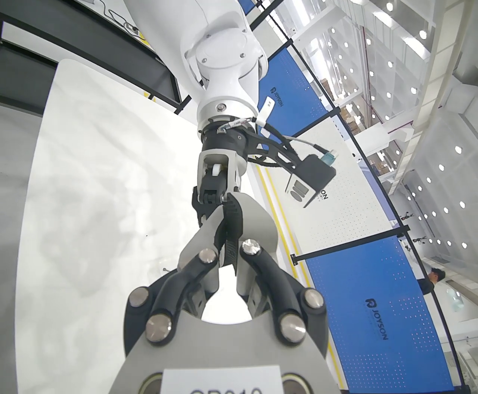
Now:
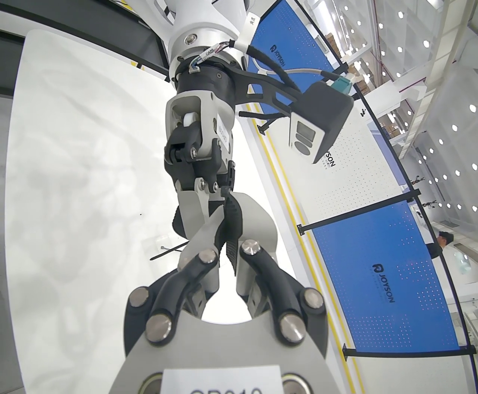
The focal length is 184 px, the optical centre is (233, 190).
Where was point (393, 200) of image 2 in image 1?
[383, 235]
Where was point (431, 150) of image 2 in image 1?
[419, 188]
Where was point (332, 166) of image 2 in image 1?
[325, 198]
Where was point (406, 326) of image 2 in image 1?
[399, 366]
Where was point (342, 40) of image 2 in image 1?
[335, 85]
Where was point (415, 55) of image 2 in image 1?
[402, 100]
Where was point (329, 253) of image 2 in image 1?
[322, 286]
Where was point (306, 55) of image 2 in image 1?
[302, 97]
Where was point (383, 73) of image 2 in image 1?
[373, 115]
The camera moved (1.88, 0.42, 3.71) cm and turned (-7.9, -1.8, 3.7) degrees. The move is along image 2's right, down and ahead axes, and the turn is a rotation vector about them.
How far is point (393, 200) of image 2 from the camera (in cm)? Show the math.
In image 1: (383, 235)
Lens distortion: too large to triangulate
Estimated depth ≈ 130.7 cm
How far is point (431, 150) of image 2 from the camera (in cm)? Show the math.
In image 1: (419, 188)
Lens distortion: too large to triangulate
Estimated depth ≈ 410.9 cm
